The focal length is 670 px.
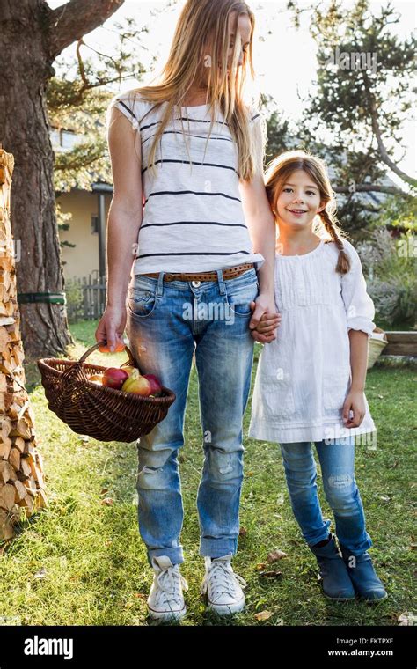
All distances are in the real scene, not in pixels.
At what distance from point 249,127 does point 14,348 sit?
1573mm

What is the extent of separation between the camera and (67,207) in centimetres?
1772

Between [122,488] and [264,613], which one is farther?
[122,488]

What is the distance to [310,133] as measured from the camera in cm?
1641

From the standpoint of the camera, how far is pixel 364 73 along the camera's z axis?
14.8 metres

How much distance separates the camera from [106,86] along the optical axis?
9.41 meters

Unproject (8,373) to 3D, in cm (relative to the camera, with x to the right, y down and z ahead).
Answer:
(-92, 18, 309)

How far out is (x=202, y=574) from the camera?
2754 millimetres

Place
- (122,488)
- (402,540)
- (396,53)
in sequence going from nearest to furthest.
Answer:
(402,540)
(122,488)
(396,53)

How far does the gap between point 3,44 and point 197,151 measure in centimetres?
530

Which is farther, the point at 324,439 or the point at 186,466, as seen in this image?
the point at 186,466

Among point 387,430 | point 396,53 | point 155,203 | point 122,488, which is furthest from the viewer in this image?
point 396,53

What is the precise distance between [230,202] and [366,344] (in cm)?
75

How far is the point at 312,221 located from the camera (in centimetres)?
263

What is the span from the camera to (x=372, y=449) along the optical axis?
4.59 m

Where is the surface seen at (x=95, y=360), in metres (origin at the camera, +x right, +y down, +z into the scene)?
(-1.18, 0.27, 6.98)

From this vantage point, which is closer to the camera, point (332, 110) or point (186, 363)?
point (186, 363)

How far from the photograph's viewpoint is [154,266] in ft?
7.29

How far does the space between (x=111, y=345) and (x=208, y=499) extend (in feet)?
2.22

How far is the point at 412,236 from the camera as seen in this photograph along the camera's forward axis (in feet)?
34.1

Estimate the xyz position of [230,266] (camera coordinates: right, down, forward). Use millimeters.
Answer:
(72, -228, 2246)

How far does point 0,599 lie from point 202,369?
3.85 feet

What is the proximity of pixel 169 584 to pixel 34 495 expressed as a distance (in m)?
1.08
